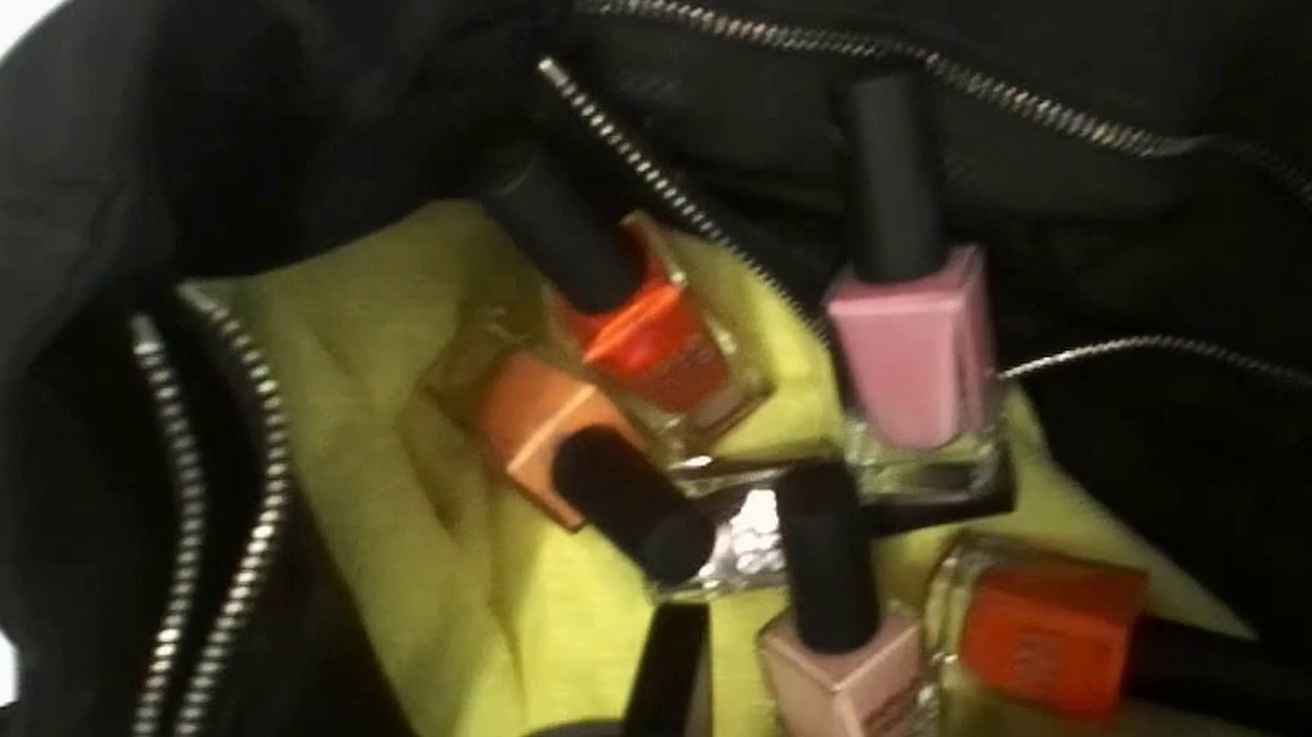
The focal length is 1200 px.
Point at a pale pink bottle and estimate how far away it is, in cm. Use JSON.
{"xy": [909, 318], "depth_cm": 21.4}
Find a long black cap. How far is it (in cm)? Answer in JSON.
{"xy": [575, 244], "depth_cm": 21.3}
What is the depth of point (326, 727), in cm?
20.9
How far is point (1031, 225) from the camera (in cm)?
22.2
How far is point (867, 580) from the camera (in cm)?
23.2
